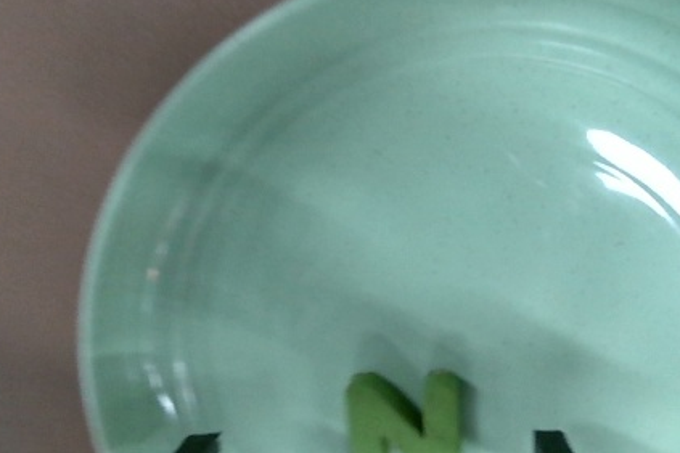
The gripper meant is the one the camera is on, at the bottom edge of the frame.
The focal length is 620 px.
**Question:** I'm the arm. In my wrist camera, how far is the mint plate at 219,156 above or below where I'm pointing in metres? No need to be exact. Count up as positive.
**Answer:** 0.08

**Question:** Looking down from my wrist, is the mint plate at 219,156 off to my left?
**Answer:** Yes.

